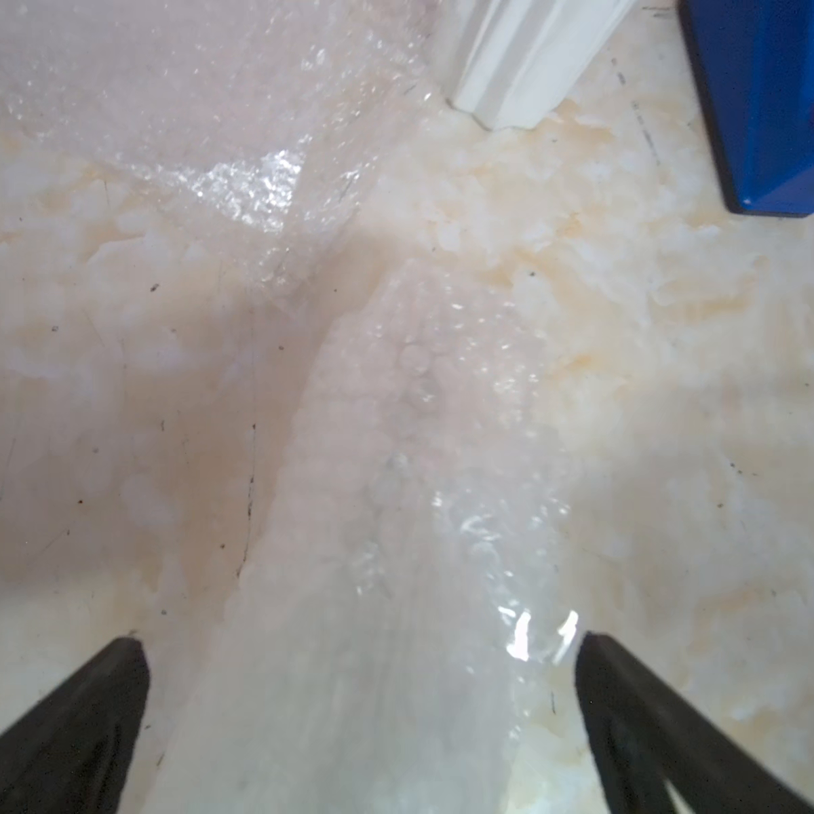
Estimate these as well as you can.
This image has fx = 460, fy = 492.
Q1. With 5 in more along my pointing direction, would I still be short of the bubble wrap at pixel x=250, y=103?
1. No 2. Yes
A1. 2.

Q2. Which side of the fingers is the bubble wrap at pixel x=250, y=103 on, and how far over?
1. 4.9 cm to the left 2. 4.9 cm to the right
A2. 1.

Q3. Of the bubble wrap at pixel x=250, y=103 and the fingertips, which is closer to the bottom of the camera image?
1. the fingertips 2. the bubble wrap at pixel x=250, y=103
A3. 1.

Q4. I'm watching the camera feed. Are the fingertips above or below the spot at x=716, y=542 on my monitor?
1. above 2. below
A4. 2.

